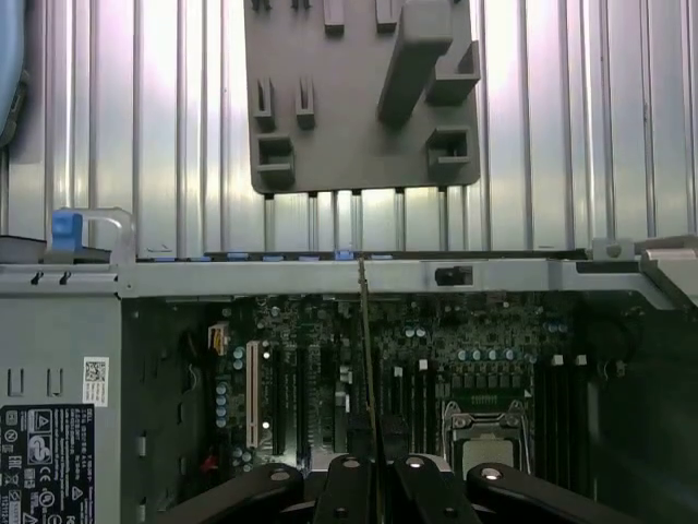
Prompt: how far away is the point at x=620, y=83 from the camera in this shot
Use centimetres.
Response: 40.6 centimetres

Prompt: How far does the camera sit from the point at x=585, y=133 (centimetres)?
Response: 40.3 centimetres

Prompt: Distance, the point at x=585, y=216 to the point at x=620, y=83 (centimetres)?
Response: 13.3 centimetres

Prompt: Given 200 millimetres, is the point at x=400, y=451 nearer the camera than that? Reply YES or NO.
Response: YES

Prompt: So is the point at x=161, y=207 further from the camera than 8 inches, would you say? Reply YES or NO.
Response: YES

